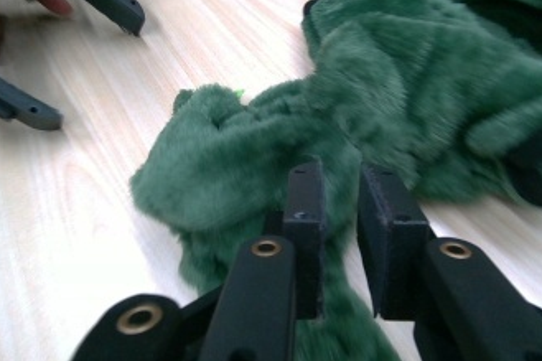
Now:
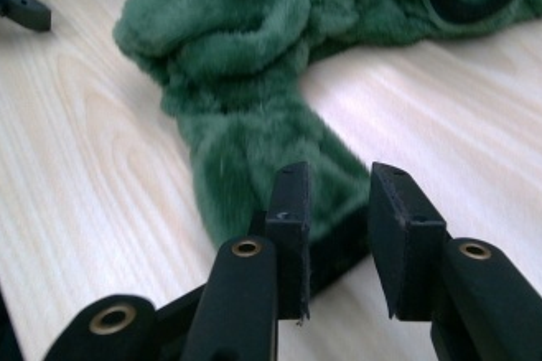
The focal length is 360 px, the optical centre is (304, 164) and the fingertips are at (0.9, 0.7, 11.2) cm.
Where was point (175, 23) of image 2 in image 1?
[207, 213]
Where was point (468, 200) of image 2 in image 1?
out of view
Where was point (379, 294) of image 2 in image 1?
out of view
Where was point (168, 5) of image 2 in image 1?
[200, 188]
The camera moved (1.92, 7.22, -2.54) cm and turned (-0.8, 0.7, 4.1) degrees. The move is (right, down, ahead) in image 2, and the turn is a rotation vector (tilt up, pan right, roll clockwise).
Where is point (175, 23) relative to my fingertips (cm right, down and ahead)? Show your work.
Same point in image 1: (207, 213)
Lens distortion: small
Without the rotation = (207, 213) rotated by (0.8, -0.7, -4.1) degrees = (206, 215)
Shift in y = 215 − 23 = 192 px
Pixels from centre = 215 − 164 = 51 px
Depth = (focal length × move down − pixels from centre × move ahead) / shift = (360 × 7.22 − 51 × (-2.54)) / 192 = (2599.2 − (-129.54)) / 192 = 2728.74 / 192 = 14.2 cm
Right of the camera = (x − centre x) × depth / focal length = (175 − 304) × 14.2 / 360 = -5.1 cm
Down from the camera = (y − centre y) × depth / focal length = (23 − 164) × 14.2 / 360 = -5.6 cm
Offset = (right, down, depth) − fingertips = (-5.1, -5.6, 14.2) − (0.9, 0.7, 11.2) = (-6.0, -6.3, 3.0) cm
Would the fingertips close on that exact spot? no
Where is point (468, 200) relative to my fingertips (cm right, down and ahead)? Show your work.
Same point in image 1: out of view, so can't triangulate
Depth ≈ 14.5 cm
Right of the camera = (x − centre x) × depth / focal length = (468 − 304) × 14.5 / 360 = 6.6 cm
Down from the camera = (y − centre y) × depth / focal length = (200 − 164) × 14.5 / 360 = 1.4 cm
Offset = (right, down, depth) − fingertips = (6.6, 1.4, 14.5) − (0.9, 0.7, 11.2) = (5.7, 0.7, 3.3) cm
Would the fingertips close on that exact spot? no
